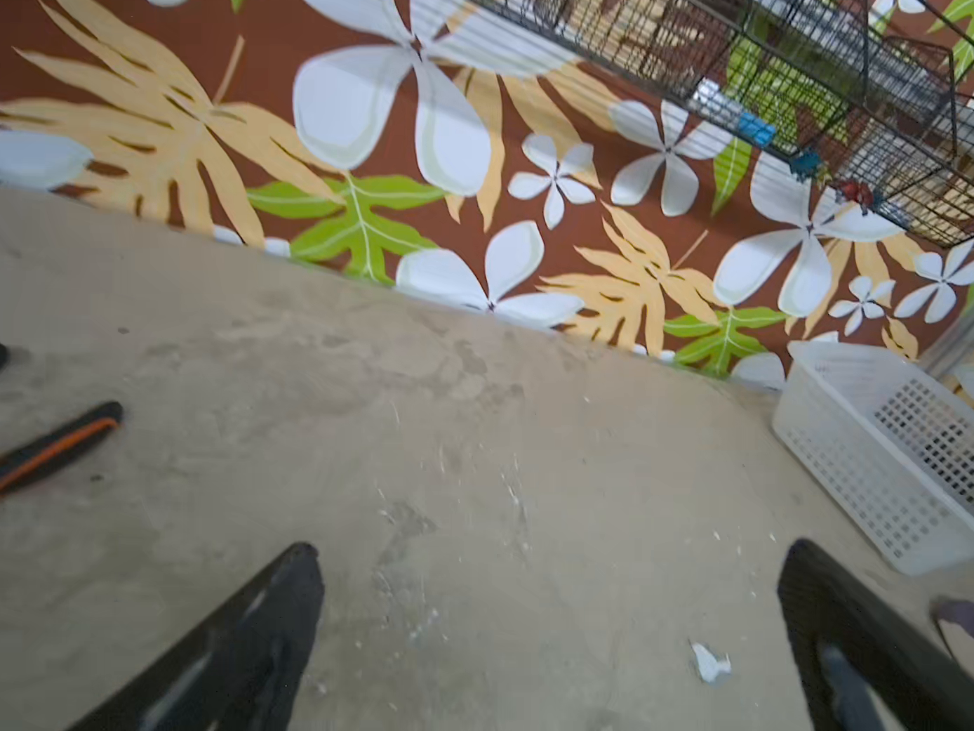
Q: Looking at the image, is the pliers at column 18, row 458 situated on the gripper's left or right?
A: left
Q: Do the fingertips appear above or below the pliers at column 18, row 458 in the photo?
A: below
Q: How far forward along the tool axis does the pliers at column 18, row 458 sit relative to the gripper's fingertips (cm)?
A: 11
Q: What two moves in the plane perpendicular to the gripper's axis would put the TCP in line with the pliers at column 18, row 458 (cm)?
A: left by 26 / down by 8
